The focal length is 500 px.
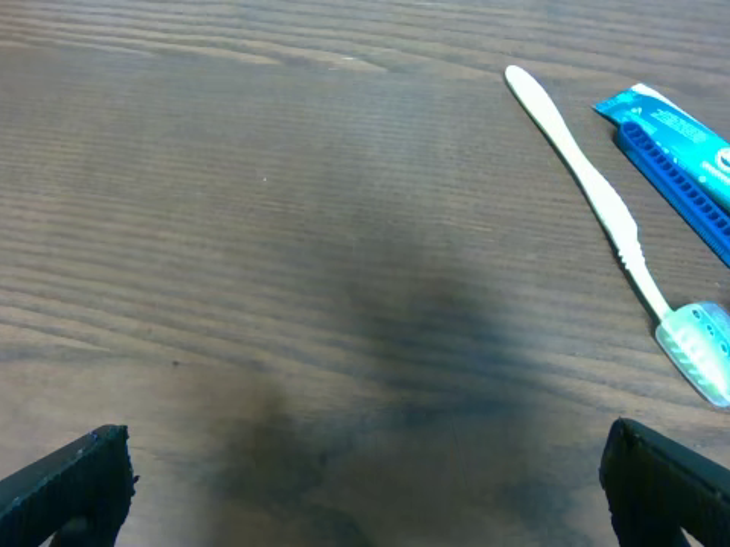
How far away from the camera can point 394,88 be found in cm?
27.0

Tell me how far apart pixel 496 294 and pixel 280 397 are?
0.319 ft

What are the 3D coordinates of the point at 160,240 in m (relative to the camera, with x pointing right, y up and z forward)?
(-0.093, 0.015, 0.222)

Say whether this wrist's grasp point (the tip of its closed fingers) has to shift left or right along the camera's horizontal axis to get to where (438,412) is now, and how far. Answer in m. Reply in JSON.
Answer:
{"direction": "right", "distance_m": 0.030}

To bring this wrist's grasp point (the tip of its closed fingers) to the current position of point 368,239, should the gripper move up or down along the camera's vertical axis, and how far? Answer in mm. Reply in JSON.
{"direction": "up", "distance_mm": 49}

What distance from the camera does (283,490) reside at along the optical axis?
170 mm

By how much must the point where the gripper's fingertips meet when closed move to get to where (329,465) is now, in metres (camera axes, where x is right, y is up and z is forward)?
(-0.010, -0.034, 0.079)

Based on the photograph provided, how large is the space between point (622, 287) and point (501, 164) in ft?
0.26

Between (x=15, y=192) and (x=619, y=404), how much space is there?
285mm

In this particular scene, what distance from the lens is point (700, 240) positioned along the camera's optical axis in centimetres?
21.9

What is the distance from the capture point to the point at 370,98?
0.875 ft

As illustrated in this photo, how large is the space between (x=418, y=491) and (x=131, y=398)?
0.11 meters

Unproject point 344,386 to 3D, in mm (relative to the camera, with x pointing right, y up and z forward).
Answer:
(-8, -43, 188)

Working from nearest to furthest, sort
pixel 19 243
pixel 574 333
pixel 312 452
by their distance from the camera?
pixel 312 452 < pixel 574 333 < pixel 19 243

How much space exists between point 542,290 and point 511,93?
12.1 cm

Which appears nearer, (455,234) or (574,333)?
(574,333)

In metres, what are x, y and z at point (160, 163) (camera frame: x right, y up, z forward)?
(-0.102, 0.055, 0.245)

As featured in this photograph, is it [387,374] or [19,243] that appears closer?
[387,374]

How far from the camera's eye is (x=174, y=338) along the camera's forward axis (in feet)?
0.65

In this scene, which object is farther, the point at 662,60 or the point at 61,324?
the point at 662,60

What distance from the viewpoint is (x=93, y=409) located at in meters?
0.18

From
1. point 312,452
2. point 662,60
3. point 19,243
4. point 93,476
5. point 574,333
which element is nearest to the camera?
point 93,476

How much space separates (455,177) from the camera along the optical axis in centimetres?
23.9

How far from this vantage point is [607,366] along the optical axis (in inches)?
7.52

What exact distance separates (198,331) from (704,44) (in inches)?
12.63

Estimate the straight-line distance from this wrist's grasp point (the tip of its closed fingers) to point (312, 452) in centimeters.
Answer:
8.8

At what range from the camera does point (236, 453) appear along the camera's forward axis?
0.577ft
